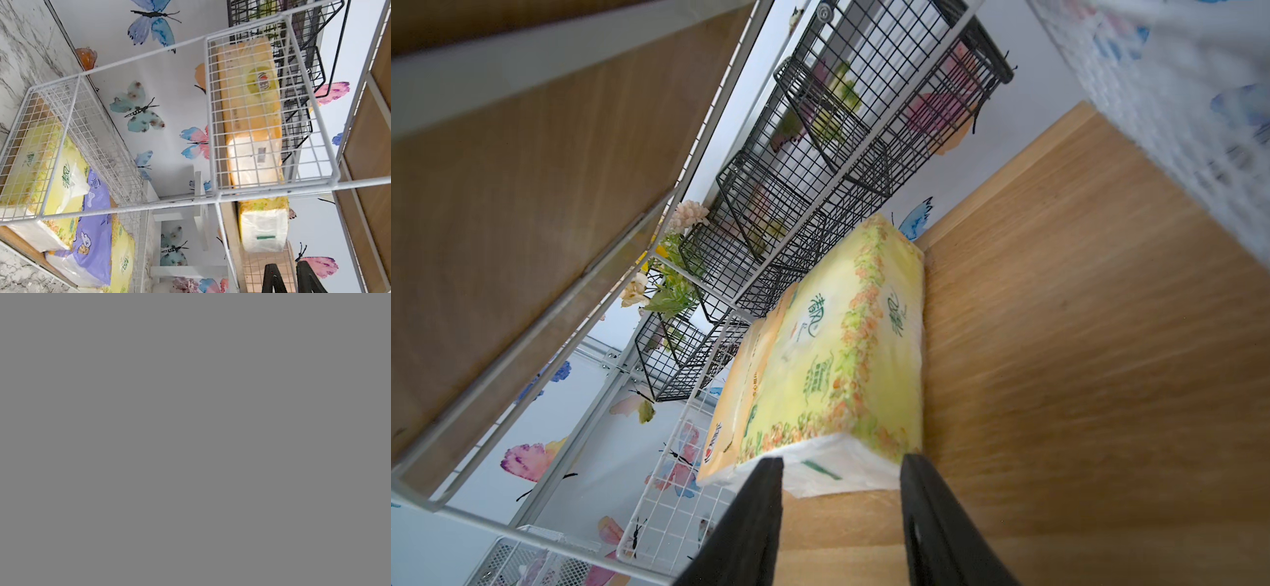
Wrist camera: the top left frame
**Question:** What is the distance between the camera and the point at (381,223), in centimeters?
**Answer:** It's about 38.8cm away.

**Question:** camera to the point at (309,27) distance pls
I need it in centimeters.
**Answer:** Somewhere near 52.6cm.

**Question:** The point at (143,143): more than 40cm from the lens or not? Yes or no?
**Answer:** Yes

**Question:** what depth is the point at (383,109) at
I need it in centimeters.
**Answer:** Roughly 36.5cm from the viewpoint.

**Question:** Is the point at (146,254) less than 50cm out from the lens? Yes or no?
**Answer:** No

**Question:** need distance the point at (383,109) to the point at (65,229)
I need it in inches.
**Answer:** About 14.3in.

